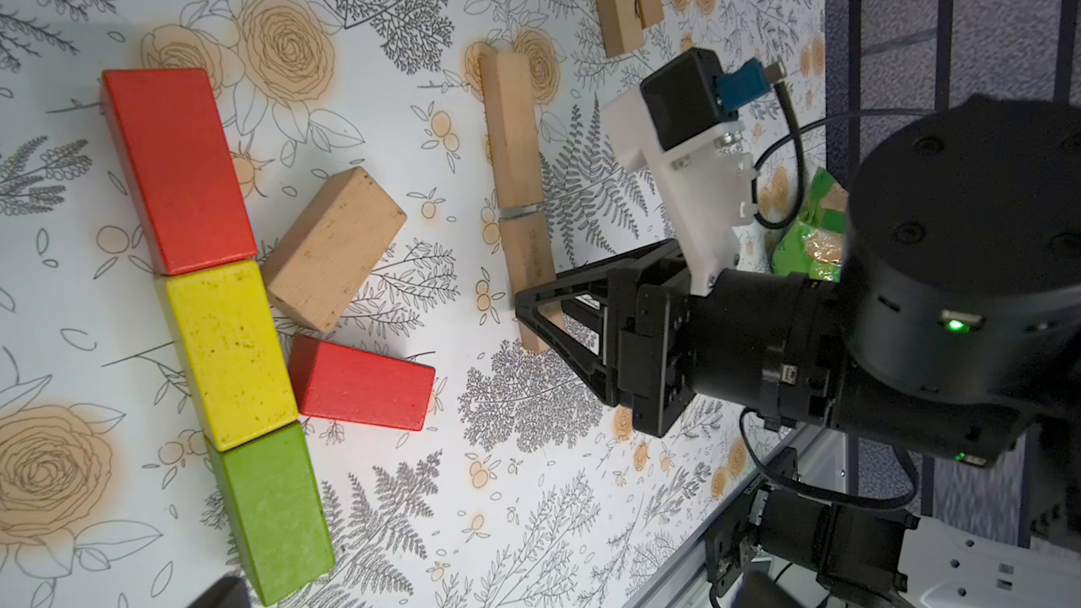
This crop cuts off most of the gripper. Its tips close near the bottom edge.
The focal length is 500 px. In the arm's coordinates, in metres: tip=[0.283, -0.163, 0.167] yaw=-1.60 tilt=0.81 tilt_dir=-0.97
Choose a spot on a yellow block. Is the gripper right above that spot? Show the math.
Yellow block: at (229, 351)
Where the gripper would land: (279, 454)
Error right in the picture ~ -0.017 m
Error up in the picture ~ 0.038 m
Picture right, in the arm's axes = (cos(yaw), sin(yaw)) = (cos(-1.60), sin(-1.60)) = (-0.029, -1.000)
Picture up, in the arm's axes = (-sin(yaw), cos(yaw)) = (1.000, -0.029)
Move = error right * picture right + error up * picture up = -0.017 * (-0.029, -1.000) + 0.038 * (1.000, -0.029) = (0.038, 0.016) m
New position = tip + move = (0.283, -0.163) + (0.038, 0.016) = (0.321, -0.147) m
Length of the move = sqrt(0.038**2 + 0.016**2) = 0.041 m
Lined up (within 0.02 m)? 0.041 >= 0.02, so no
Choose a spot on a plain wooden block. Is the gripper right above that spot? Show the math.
Plain wooden block: at (332, 248)
Where the gripper would land: (279, 454)
Error right in the picture ~ 0.020 m
Error up in the picture ~ 0.074 m
Picture right, in the arm's axes = (cos(yaw), sin(yaw)) = (cos(-1.60), sin(-1.60)) = (-0.029, -1.000)
Picture up, in the arm's axes = (-sin(yaw), cos(yaw)) = (1.000, -0.029)
Move = error right * picture right + error up * picture up = 0.020 * (-0.029, -1.000) + 0.074 * (1.000, -0.029) = (0.073, -0.022) m
New position = tip + move = (0.283, -0.163) + (0.073, -0.022) = (0.356, -0.185) m
Length of the move = sqrt(0.073**2 + (-0.022)**2) = 0.076 m
Lined up (within 0.02 m)? 0.076 >= 0.02, so no
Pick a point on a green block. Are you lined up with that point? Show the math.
Green block: at (272, 509)
Where the gripper would land: (279, 454)
Error right in the picture ~ -0.002 m
Error up in the picture ~ -0.019 m
Picture right, in the arm's axes = (cos(yaw), sin(yaw)) = (cos(-1.60), sin(-1.60)) = (-0.029, -1.000)
Picture up, in the arm's axes = (-sin(yaw), cos(yaw)) = (1.000, -0.029)
Move = error right * picture right + error up * picture up = -0.002 * (-0.029, -1.000) + (-0.019) * (1.000, -0.029) = (-0.019, 0.003) m
New position = tip + move = (0.283, -0.163) + (-0.019, 0.003) = (0.264, -0.160) m
Length of the move = sqrt((-0.019)**2 + 0.003**2) = 0.019 m
Lined up (within 0.02 m)? 0.019 < 0.02, so yes
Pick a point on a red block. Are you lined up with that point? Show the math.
Red block: at (176, 170)
Where the gripper would land: (279, 454)
Error right in the picture ~ -0.032 m
Error up in the picture ~ 0.094 m
Picture right, in the arm's axes = (cos(yaw), sin(yaw)) = (cos(-1.60), sin(-1.60)) = (-0.029, -1.000)
Picture up, in the arm's axes = (-sin(yaw), cos(yaw)) = (1.000, -0.029)
Move = error right * picture right + error up * picture up = -0.032 * (-0.029, -1.000) + 0.094 * (1.000, -0.029) = (0.095, 0.029) m
New position = tip + move = (0.283, -0.163) + (0.095, 0.029) = (0.378, -0.134) m
Length of the move = sqrt(0.095**2 + 0.029**2) = 0.099 m
Lined up (within 0.02 m)? 0.099 >= 0.02, so no
